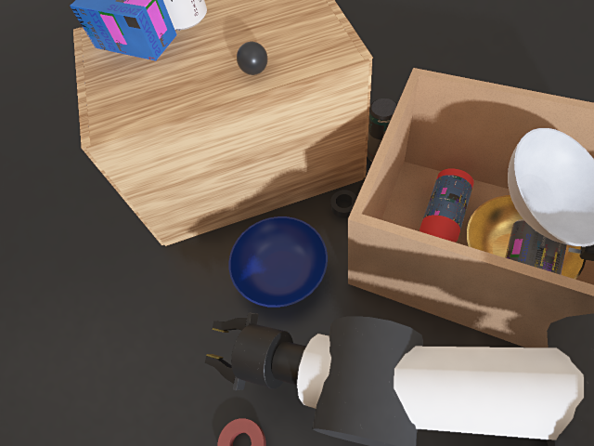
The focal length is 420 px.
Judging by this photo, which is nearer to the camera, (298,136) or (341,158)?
(298,136)

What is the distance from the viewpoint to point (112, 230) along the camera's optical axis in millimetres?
845

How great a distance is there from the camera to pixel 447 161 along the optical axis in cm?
79.9

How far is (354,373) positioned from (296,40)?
48.0cm

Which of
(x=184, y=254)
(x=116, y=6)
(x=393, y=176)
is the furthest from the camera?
(x=184, y=254)

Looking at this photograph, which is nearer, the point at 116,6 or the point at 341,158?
the point at 116,6

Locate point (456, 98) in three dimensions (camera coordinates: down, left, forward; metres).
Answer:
(-0.198, -0.254, 0.674)

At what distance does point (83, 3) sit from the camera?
24.27 inches

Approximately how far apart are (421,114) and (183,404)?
61.9cm

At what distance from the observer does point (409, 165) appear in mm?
844

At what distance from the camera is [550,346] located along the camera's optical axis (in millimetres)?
424

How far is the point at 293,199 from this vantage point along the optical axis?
0.822 m

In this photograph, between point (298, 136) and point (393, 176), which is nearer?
point (298, 136)

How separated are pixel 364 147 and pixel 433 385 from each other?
454 mm

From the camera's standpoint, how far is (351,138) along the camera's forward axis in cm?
72.8

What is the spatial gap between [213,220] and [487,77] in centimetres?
68.5

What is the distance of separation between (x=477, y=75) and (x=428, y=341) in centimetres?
62.5

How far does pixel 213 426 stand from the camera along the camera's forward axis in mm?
642

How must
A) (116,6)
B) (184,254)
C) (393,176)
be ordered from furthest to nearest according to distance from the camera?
(184,254), (393,176), (116,6)

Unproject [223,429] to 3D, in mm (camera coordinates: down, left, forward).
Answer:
(304, 109, 621)

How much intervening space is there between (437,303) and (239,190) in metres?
0.378

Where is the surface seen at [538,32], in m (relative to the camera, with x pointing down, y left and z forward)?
(-0.454, -0.576, 1.005)

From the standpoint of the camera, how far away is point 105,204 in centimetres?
88.0
